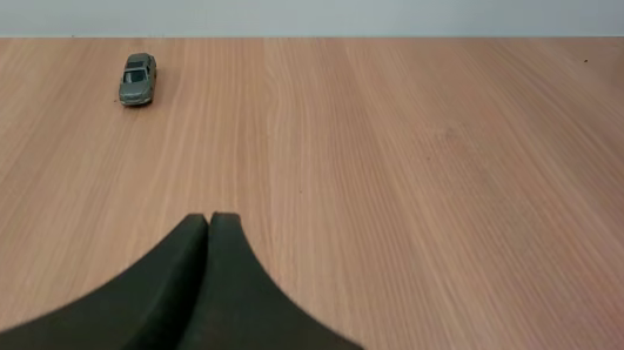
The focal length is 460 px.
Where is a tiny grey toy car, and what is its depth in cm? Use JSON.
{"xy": [140, 73], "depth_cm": 38.5}
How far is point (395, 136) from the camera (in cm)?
35.0
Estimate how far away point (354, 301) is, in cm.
23.7
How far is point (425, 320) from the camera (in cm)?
22.9
